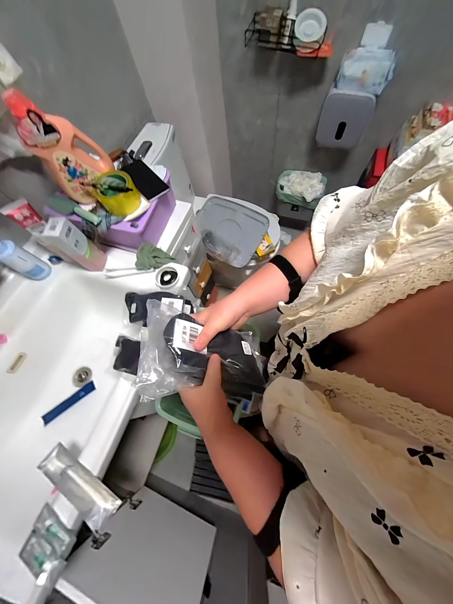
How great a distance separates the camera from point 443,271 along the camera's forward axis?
160 mm

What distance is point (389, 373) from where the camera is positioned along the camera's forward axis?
0.602ft

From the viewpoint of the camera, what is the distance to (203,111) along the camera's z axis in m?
1.151

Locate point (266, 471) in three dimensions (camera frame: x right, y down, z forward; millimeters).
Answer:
(54, 210, 275)

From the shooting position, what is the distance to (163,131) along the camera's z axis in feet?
3.154

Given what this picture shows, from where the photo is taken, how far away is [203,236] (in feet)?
3.339

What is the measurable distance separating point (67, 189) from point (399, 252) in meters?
0.743

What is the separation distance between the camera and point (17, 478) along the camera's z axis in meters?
0.588

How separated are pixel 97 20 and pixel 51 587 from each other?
1.528 meters

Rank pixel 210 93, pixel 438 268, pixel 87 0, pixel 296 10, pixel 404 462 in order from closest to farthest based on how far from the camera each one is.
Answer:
pixel 404 462
pixel 438 268
pixel 87 0
pixel 296 10
pixel 210 93

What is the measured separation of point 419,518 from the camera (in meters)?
0.121

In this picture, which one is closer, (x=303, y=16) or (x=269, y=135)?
(x=303, y=16)

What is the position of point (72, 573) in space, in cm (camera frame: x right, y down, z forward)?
(-33.5, 59.7, 52.0)

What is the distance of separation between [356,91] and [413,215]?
1077mm

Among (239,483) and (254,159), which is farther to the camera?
(254,159)

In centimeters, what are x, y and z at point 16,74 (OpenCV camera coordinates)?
(-45.7, -50.2, 48.5)

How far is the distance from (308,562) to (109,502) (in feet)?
1.351

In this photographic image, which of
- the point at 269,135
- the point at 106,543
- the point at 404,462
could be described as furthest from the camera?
the point at 269,135

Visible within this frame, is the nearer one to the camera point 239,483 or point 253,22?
point 239,483

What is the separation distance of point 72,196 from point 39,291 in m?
0.303

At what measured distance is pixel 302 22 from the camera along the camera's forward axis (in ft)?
2.423

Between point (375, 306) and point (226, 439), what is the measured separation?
0.774 ft

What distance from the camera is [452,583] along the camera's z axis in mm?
117
